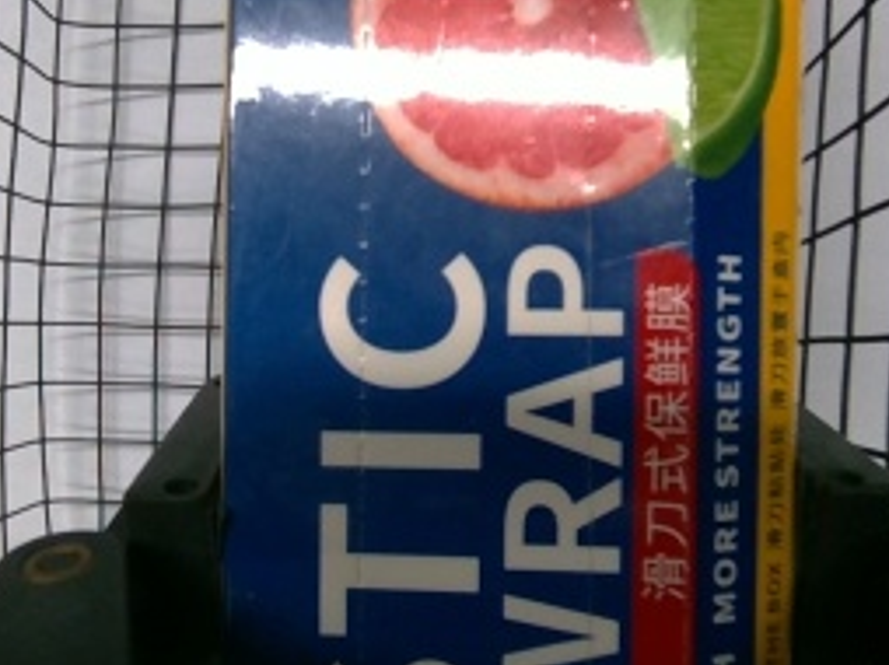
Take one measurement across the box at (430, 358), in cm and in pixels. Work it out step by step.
Actual size ≈ 4.5 cm
Opposite edges: (230, 355), (793, 364)
Size in pixels = √((793 - 230)² + (364 - 355)²) = 563 px
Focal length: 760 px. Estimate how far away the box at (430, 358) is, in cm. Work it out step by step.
Depth = focal length × actual size / size in pixels = 760 × 4.5 / 563 = 6.1 cm
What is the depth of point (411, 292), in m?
0.06
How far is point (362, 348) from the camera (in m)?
0.06
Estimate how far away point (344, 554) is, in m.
0.06
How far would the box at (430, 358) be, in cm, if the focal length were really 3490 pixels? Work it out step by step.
Depth = focal length × actual size / size in pixels = 3490 × 4.5 / 563 = 27.9 cm
